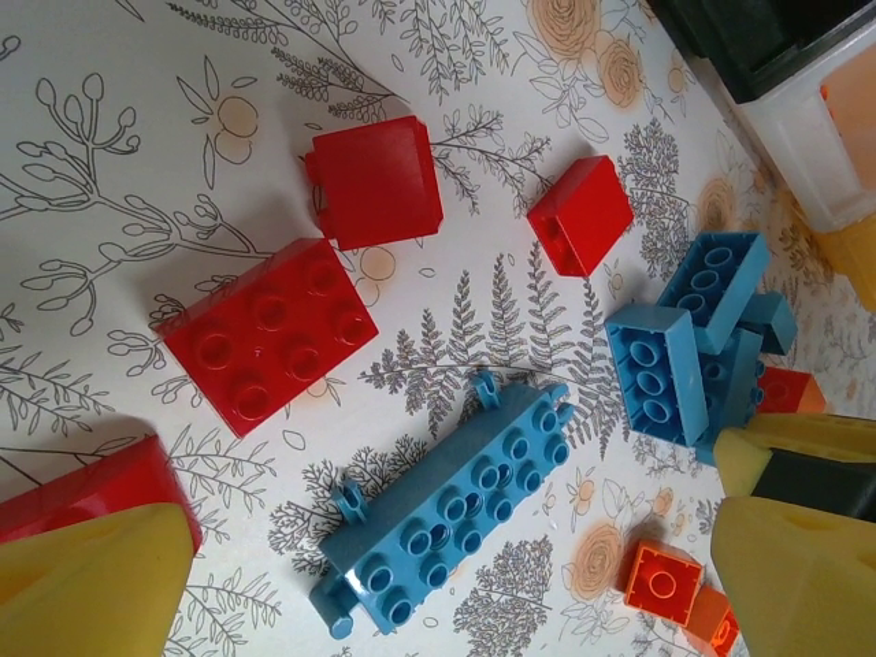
Question: From the camera's view, does putting your hand on the right side of the long blue brick at (652, 342) and pushing move the long blue brick at (652, 342) toward the long blue lego at (400, 544)?
(1) yes
(2) no
Answer: 1

Question: In the picture, if the orange brick at (664, 578) slid a little to the left, would the sideways gap between the orange brick at (664, 578) and the long blue lego at (400, 544) widen?
(1) no
(2) yes
Answer: 1

Question: In a top-to-bottom list of what's in the photo, would the long blue lego at (400, 544) be placed ahead of the long blue brick at (652, 342)?
(1) no
(2) yes
Answer: 1

Question: With depth measured from the camera, does `depth(the long blue lego at (400, 544)) > depth(the orange brick at (664, 578))` hold?
(1) no
(2) yes
Answer: 1

Question: Suppose a radar at the camera lens pinged once. Would the echo off the long blue lego at (400, 544) arrive before the echo off the orange brick at (664, 578)?
(1) no
(2) yes
Answer: 2

